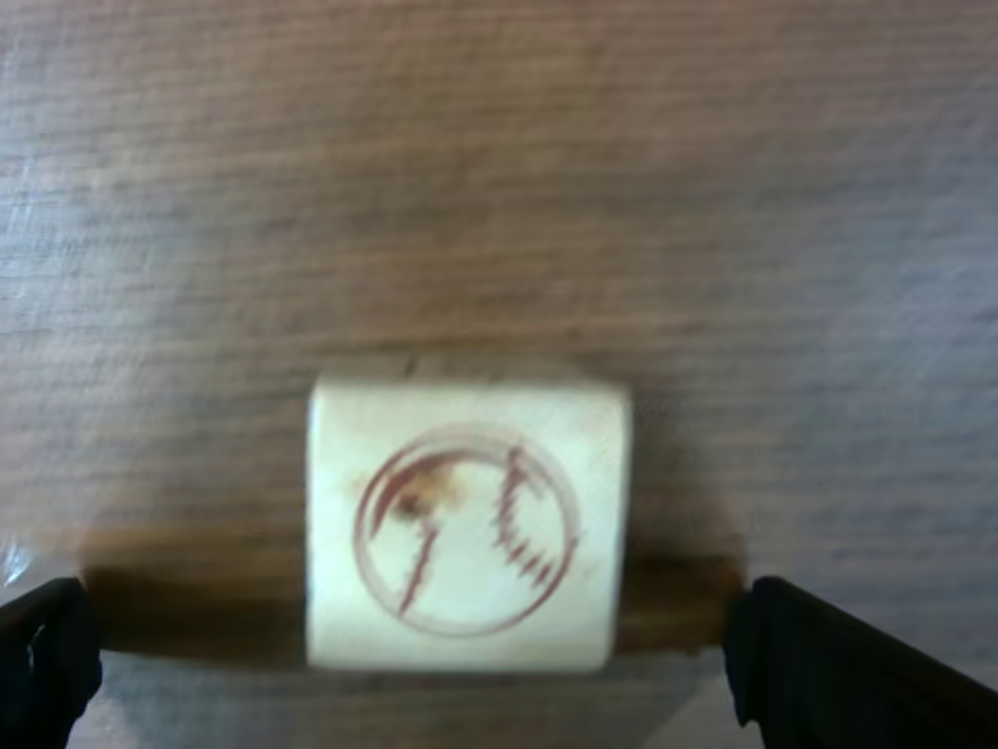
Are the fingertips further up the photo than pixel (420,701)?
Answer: Yes.
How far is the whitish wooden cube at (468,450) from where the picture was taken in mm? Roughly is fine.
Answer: 66 mm.
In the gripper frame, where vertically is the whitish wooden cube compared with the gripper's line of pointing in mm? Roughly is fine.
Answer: Up 37 mm.
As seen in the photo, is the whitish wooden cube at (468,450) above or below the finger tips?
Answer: Above.
